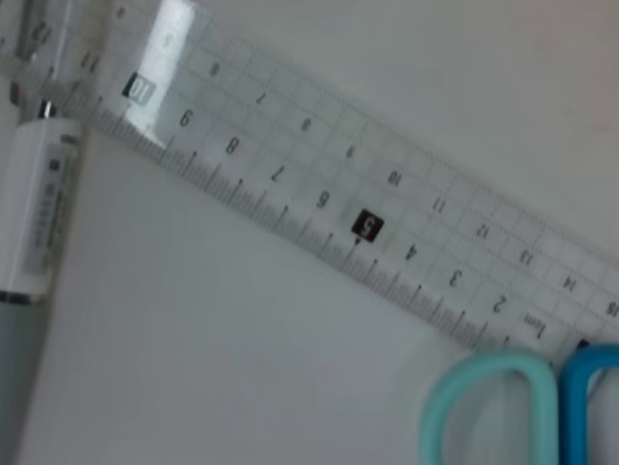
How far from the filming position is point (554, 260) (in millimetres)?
183

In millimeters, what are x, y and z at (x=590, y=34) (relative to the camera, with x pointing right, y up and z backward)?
(55, 39, -183)

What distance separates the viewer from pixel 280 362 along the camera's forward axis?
0.184m

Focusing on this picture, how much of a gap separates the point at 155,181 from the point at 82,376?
4.0 cm

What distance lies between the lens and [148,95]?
184 millimetres

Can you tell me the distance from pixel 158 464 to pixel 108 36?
84mm

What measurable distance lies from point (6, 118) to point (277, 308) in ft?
0.212

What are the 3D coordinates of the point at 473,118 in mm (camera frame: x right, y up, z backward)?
(32, 23, -183)

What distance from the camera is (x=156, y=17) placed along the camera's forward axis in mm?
184

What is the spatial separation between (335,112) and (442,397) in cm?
5.9

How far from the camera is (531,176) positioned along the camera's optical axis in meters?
0.183

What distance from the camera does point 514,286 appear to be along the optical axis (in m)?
0.183

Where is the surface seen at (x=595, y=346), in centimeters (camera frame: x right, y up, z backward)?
(5.5, -2.2, -18.1)

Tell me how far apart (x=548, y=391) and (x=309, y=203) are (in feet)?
0.192

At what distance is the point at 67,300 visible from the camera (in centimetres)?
18.4

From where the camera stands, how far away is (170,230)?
0.184m

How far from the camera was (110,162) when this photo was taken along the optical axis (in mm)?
185

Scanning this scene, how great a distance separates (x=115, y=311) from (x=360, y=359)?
49 millimetres
